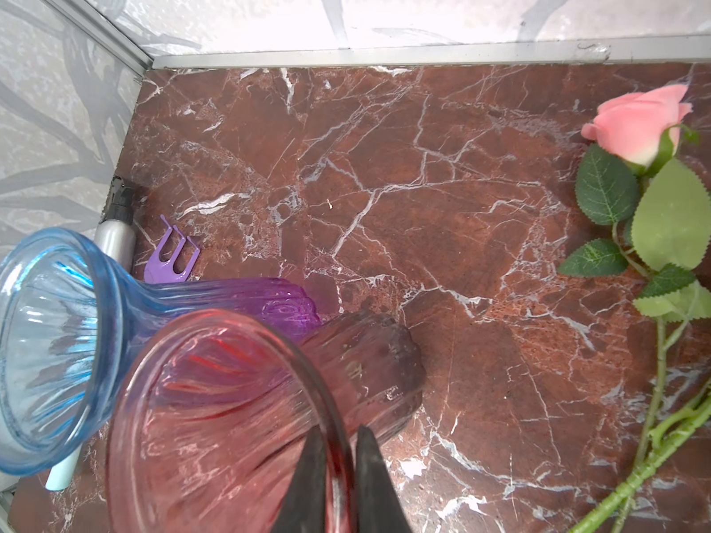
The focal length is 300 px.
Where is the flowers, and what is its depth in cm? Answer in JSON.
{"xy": [636, 120], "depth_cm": 21.6}
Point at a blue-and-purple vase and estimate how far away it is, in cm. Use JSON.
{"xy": [42, 351], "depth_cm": 16.1}
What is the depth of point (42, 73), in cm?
43.6
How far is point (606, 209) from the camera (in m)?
0.233
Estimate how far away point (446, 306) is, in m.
0.280
